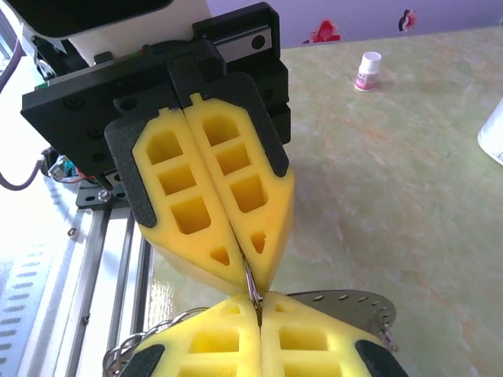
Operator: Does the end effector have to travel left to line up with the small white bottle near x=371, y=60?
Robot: No
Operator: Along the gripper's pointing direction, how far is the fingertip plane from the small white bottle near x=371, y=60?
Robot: About 15.7 inches
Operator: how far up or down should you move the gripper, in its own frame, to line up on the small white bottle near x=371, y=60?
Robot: 2.2 inches up
